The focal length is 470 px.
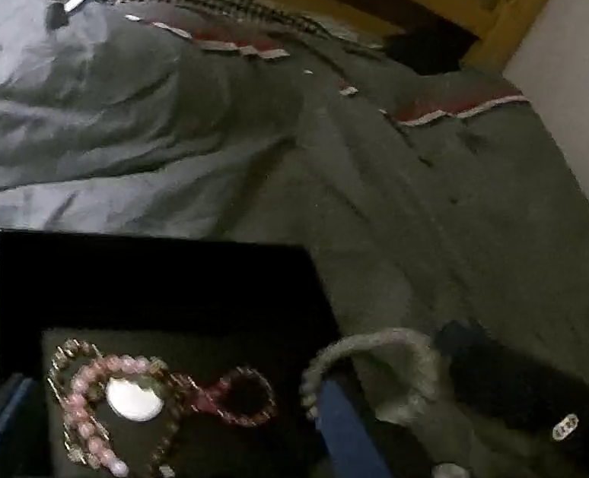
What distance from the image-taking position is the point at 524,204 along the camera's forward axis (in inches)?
23.36

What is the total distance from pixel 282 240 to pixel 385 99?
0.361 meters

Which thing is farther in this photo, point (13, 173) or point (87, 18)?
point (87, 18)

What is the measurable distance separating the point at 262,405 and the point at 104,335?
0.335 feet

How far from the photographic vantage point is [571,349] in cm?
45.0

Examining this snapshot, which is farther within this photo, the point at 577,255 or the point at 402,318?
the point at 577,255

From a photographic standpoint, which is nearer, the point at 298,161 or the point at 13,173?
the point at 13,173

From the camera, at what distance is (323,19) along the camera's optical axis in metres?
0.847

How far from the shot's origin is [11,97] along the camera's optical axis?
245mm

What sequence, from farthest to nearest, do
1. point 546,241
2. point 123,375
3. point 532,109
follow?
point 532,109, point 546,241, point 123,375

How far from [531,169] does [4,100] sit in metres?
0.655

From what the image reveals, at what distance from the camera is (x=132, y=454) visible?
212 millimetres

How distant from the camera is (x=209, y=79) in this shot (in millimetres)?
406

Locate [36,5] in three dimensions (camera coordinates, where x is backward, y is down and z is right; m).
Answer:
(-0.263, -0.169, -0.169)

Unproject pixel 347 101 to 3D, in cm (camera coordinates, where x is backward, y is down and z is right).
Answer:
(-51.9, -15.5, 6.5)

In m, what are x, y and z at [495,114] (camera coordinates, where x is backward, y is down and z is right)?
(-0.678, -0.194, 0.325)

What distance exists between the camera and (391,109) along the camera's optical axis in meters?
0.630

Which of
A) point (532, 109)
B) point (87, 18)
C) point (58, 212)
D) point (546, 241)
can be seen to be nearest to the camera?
point (58, 212)

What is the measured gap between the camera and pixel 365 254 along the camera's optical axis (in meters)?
0.384

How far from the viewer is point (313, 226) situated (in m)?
0.382

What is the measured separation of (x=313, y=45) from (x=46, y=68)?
17.25 inches

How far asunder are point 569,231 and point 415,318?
0.382 meters

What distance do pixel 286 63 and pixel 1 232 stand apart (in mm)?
389
